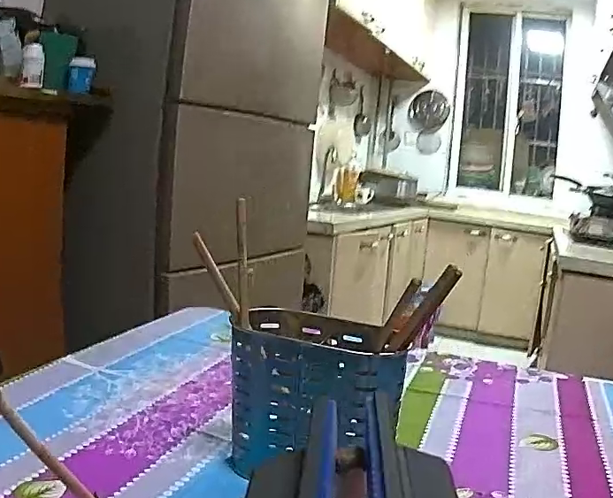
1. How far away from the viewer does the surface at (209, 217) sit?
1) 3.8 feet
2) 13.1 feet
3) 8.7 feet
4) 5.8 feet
1
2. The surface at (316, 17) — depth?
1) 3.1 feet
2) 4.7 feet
2
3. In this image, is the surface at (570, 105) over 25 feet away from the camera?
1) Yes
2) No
2
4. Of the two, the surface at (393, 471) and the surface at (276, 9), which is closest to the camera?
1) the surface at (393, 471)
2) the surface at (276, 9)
1
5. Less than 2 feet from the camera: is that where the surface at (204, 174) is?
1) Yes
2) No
2
